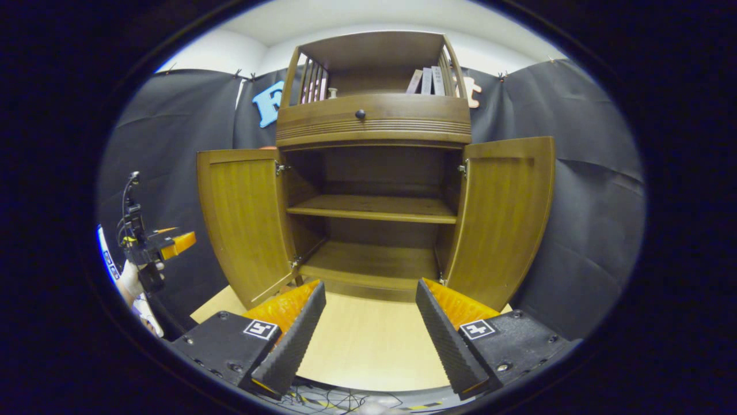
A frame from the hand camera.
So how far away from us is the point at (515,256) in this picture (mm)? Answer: It's 205mm away.
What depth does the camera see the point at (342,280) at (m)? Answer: 0.612m.
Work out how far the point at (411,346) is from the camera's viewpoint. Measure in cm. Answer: It's 38.2cm away.
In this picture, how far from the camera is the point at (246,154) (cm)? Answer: Roughly 39.0cm from the viewpoint.
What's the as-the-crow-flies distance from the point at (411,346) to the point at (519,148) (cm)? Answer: 58.2cm
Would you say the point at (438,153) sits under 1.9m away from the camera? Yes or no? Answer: Yes
